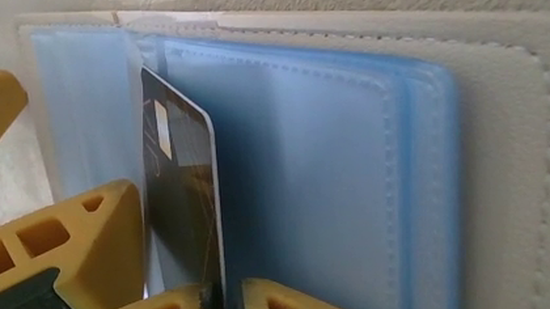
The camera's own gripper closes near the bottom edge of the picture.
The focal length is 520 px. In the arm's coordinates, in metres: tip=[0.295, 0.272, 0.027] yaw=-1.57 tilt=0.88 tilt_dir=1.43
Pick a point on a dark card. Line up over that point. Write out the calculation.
Dark card: pixel (182, 187)
Going straight down, the gripper lands at: (225, 304)
Error right in the image ≈ -0.020 m
Error up in the image ≈ 0.014 m
Image right, in the arm's axes = (cos(yaw), sin(yaw)) = (cos(-1.57), sin(-1.57)) = (0.001, -1.000)
Image up, in the arm's axes = (-sin(yaw), cos(yaw)) = (1.000, 0.001)
Move = error right · image right + error up · image up = -0.020 · (0.001, -1.000) + 0.014 · (1.000, 0.001) = (0.014, 0.020) m
New position = tip + move = (0.295, 0.272) + (0.014, 0.020) = (0.309, 0.292) m
Distance to move = √(0.014² + 0.020²) = 0.024 m
Lined up already (within 0.02 m)? 0.024 ≥ 0.02, so no
